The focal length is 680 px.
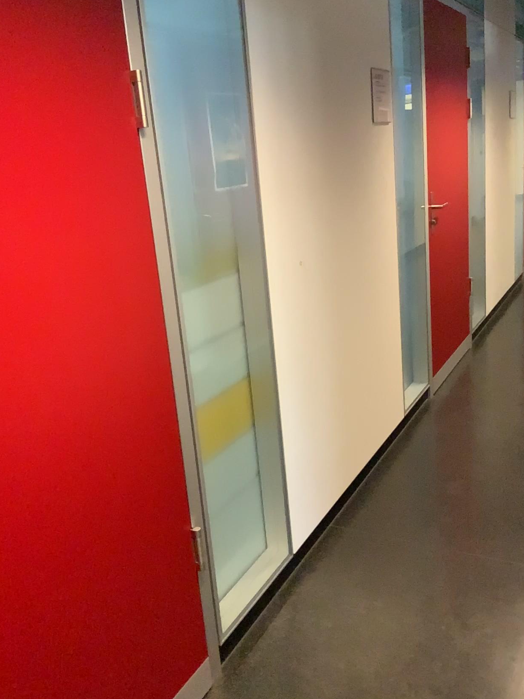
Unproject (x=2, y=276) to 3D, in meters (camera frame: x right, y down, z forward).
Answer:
(-0.46, -0.13, 1.22)

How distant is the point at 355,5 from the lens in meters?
2.53

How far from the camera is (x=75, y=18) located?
1.33 m

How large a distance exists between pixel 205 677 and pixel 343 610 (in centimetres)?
50

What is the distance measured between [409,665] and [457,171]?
2844mm

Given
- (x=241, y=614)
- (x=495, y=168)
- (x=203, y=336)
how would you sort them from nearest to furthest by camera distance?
(x=203, y=336) < (x=241, y=614) < (x=495, y=168)

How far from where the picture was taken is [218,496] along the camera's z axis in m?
2.14

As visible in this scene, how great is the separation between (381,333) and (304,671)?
1511 mm

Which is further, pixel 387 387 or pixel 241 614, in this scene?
pixel 387 387

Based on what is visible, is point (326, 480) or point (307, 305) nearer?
point (307, 305)

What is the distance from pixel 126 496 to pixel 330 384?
1162mm

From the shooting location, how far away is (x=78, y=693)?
4.84 ft

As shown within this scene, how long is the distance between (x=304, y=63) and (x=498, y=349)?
285 centimetres

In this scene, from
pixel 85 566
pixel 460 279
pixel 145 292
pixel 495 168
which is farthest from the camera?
pixel 495 168

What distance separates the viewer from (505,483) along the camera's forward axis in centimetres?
281

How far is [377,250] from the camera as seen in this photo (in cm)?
292

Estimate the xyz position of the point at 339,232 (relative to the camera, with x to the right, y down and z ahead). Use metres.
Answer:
(0.29, -0.45, 2.54)

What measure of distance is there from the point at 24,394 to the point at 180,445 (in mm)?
535

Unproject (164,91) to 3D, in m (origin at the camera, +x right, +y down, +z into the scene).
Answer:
(-0.26, -0.68, 1.77)

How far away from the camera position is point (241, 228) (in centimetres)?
207

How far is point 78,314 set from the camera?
1.40 metres

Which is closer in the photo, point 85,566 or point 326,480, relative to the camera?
point 85,566

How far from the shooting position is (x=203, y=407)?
2016 mm
